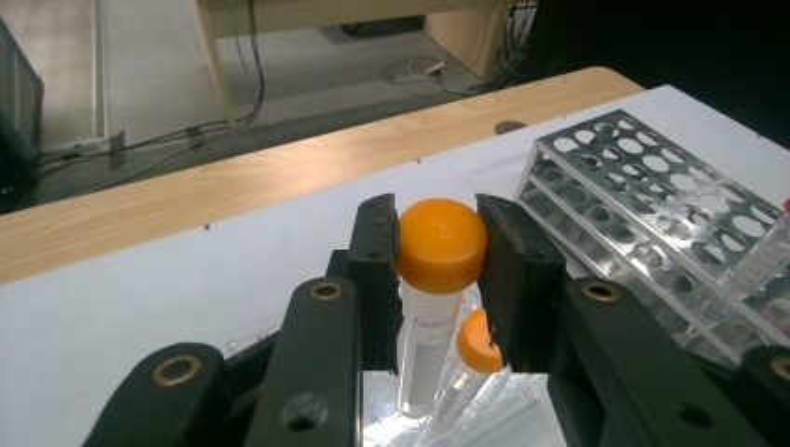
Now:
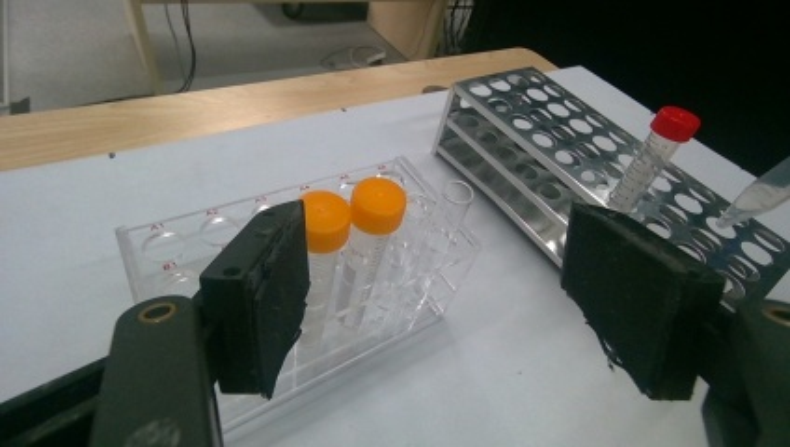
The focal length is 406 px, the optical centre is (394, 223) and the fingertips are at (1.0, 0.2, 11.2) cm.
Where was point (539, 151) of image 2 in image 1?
[634, 214]
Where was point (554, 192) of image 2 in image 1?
[654, 260]
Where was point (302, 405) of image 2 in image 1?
out of view
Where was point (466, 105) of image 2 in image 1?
[550, 158]
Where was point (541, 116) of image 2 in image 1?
[635, 170]
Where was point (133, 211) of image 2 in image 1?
[229, 287]
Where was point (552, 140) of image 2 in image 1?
[649, 200]
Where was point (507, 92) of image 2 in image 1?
[595, 143]
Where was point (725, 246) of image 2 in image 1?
out of view
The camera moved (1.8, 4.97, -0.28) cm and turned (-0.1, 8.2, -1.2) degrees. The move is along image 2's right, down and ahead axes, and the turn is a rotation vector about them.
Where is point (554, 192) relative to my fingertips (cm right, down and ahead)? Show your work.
Same point in image 1: (654, 260)
Lens distortion: small
Without the rotation = (654, 260) rotated by (0.1, -8.2, 1.2) degrees = (578, 261)
Parallax in y = 261 − 192 = 69 px
Pixels from centre = 261 − 223 = 38 px
Depth = (focal length × move down − pixels from centre × move ahead) / parallax = (406 × 4.97 − 38 × (-0.28)) / 69 = (2017.82 − (-10.64)) / 69 = 2028.46 / 69 = 29.4 cm
Right of the camera = (x − centre x) × depth / focal length = (554 − 394) × 29.4 / 406 = 11.6 cm
Down from the camera = (y − centre y) × depth / focal length = (192 − 223) × 29.4 / 406 = -2.2 cm
Offset = (right, down, depth) − fingertips = (11.6, -2.2, 29.4) − (1.0, 0.2, 11.2) = (10.6, -2.4, 18.2) cm
Between the fingers? no
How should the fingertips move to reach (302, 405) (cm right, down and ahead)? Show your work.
Same point in image 1: out of view, so can't triangulate
Estimated depth ≈ 21.1 cm
Right of the camera = (x − centre x) × depth / focal length = (302 − 394) × 21.1 / 406 = -4.8 cm
Down from the camera = (y − centre y) × depth / focal length = (405 − 223) × 21.1 / 406 = 9.5 cm
Offset = (right, down, depth) − fingertips = (-4.8, 9.5, 21.1) − (1.0, 0.2, 11.2) = (-5.8, 9.3, 9.9) cm
Between the fingers? no
